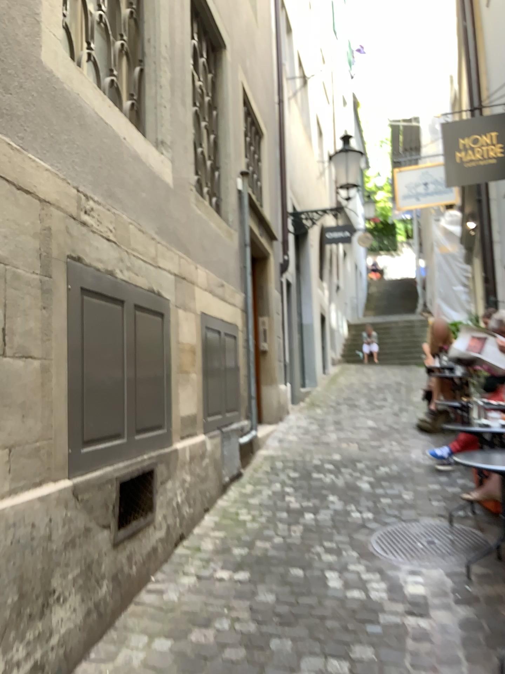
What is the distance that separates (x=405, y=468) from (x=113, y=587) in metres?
3.13

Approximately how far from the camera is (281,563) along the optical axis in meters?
3.06

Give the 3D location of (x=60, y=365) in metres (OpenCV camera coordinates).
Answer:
(-0.74, 0.12, 2.19)

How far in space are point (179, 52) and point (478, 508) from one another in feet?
12.1

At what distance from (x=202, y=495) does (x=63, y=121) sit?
8.19 feet

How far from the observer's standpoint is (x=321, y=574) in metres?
2.92

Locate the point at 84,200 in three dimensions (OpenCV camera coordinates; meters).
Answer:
(-0.73, -0.58, 2.46)

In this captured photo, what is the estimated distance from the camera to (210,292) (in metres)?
4.36

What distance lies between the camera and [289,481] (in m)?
4.64

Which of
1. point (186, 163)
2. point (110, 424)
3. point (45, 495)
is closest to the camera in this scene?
point (45, 495)

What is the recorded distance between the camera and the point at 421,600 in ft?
8.60

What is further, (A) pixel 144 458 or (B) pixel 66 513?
(A) pixel 144 458

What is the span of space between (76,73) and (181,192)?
4.57 ft

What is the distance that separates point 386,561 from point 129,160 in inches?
100

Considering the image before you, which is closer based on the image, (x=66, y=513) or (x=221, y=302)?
(x=66, y=513)

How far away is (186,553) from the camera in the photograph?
319 centimetres

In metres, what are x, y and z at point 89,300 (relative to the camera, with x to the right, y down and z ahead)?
(-0.71, -0.15, 2.45)

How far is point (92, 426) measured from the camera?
7.91ft

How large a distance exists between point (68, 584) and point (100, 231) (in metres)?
1.48

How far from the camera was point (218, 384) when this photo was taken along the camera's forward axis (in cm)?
444

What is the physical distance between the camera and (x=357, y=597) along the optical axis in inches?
104

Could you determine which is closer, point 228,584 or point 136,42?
point 228,584

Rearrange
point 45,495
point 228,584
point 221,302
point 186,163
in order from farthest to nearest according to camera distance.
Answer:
point 221,302 > point 186,163 > point 228,584 > point 45,495
